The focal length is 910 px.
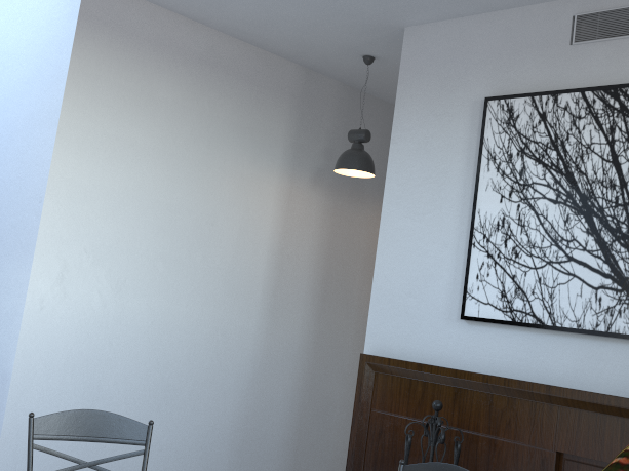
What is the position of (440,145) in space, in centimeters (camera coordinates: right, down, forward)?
(75, -54, 549)

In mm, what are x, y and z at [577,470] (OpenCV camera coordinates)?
(1272, 1138, 4604)

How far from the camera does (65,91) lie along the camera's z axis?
5.53 metres

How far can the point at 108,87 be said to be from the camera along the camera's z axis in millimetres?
5752

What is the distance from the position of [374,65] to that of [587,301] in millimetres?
2780

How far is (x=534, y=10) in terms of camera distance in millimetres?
5190

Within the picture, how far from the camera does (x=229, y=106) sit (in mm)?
6491

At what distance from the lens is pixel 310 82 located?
7079 millimetres

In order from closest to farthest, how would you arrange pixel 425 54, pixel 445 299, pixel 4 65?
pixel 445 299 → pixel 425 54 → pixel 4 65

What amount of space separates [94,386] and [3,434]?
2.15 feet

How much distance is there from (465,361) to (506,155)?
116cm

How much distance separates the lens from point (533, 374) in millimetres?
4837

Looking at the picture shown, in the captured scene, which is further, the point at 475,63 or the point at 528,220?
the point at 475,63

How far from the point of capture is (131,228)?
5.92m

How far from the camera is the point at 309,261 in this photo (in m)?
7.12

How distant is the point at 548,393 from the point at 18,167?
11.4 feet

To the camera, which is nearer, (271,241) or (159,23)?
(159,23)

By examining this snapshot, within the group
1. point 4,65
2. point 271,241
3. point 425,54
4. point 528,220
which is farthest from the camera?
point 271,241

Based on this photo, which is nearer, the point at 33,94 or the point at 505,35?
the point at 505,35

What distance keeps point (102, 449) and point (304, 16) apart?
308cm

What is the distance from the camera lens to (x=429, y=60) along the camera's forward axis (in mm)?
5657

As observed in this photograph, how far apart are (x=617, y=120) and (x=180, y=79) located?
2.90 meters

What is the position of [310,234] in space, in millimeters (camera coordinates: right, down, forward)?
(-35, -10, 7125)
